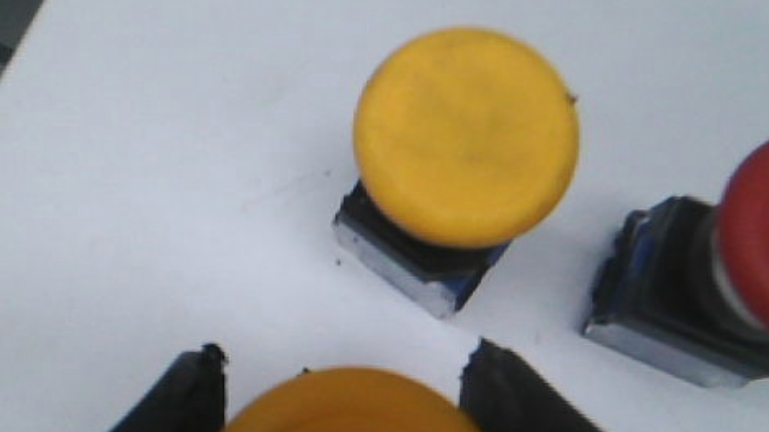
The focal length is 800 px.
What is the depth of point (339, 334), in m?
0.202
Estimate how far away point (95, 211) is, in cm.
20.8
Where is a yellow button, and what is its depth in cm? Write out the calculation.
Location: (465, 118)
Edges: (354, 138), (578, 138)
Apparent size = 578 - 354 = 224 px
Physical size ≈ 3.8 cm
Depth = focal length · physical size / apparent size = 800 · 3.8 / 224 = 13.6 cm
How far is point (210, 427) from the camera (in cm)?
11.4
